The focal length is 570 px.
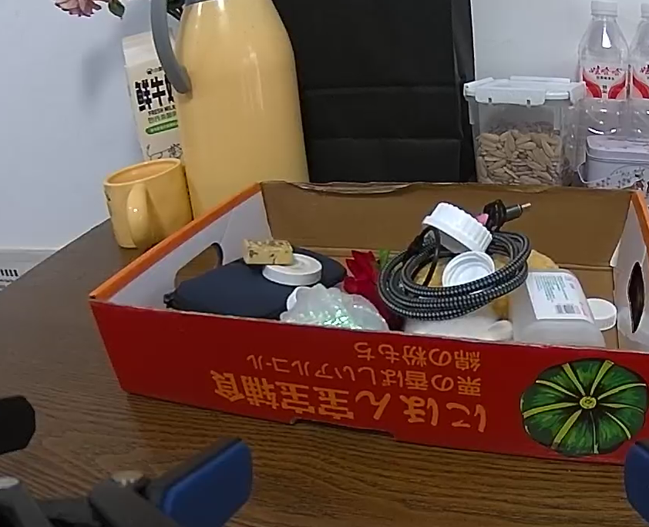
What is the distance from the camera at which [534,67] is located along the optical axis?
66.5 cm

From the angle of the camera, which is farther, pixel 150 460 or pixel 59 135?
pixel 59 135

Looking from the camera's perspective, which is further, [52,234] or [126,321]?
[52,234]

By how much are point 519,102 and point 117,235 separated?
18.38 inches

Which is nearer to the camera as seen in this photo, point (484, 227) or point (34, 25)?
point (484, 227)

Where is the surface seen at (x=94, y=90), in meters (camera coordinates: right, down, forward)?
(-0.431, -0.315, 0.961)

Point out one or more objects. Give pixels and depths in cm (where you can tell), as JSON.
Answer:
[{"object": "red cardboard box", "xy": [394, 375], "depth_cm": 26.5}, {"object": "coiled braided cable", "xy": [454, 275]}, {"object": "dark blue pouch", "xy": [232, 286], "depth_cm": 36.9}, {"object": "clear bottle", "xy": [554, 306]}]

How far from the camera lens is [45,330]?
482mm

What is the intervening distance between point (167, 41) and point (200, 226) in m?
0.217

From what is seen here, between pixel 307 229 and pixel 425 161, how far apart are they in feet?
0.682

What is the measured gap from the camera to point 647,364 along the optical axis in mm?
211

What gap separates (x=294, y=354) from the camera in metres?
0.283

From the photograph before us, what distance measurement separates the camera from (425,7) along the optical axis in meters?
0.583

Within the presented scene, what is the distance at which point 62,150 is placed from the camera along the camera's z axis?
1052 mm

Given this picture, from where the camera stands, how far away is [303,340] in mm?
276

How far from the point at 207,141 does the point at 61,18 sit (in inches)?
23.87

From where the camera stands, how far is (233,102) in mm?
576

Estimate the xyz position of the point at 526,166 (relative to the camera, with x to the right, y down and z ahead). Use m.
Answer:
(0.216, -0.109, 0.590)
